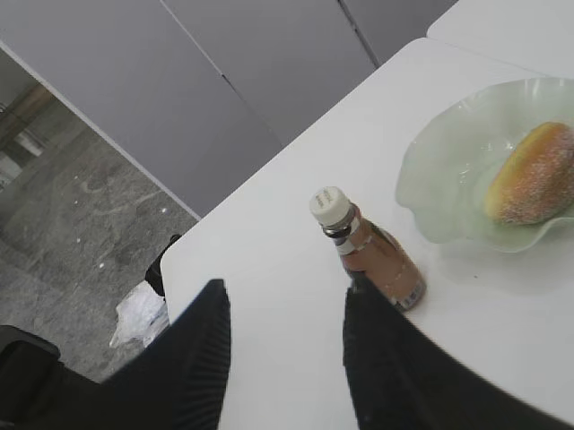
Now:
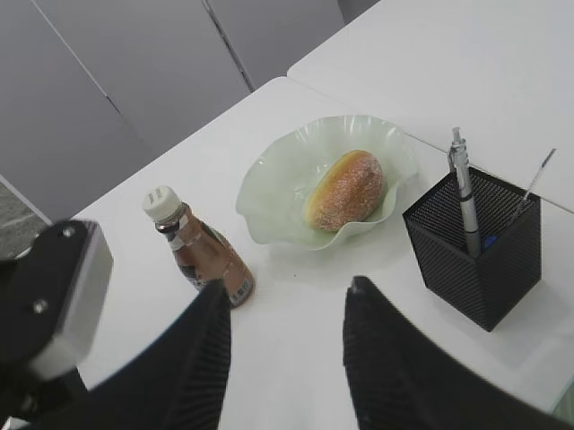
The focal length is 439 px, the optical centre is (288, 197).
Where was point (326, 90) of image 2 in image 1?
[483, 49]
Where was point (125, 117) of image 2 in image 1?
[246, 99]
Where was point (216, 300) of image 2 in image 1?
on the gripper
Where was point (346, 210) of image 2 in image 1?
[544, 200]
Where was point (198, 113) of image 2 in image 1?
[316, 86]
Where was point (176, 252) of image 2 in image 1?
[344, 256]
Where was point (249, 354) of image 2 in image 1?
hidden
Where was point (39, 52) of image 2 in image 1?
[166, 43]
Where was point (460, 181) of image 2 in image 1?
out of view
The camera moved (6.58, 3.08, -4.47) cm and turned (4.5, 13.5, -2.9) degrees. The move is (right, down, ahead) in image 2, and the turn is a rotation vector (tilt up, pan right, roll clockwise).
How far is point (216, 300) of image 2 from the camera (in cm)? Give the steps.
In image 1: it moves with the camera, so can't triangulate
Estimated depth ≈ 10.2 cm
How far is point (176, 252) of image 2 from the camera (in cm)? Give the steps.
In image 1: (344, 256)
Lens distortion: small
With the camera's turn undone = (344, 256) rotated by (-4.5, -13.5, 2.9) degrees = (236, 292)
Parallax in x = 236 - 176 = 60 px
Pixels from centre = 236 - 288 = -52 px
Depth = (focal length × move right - pixels from centre × move ahead) / parallax = (439 × 6.58 - (-52) × (-4.47)) / 60 = (2888.62 - 232.44) / 60 = 2656.18 / 60 = 44.3 cm
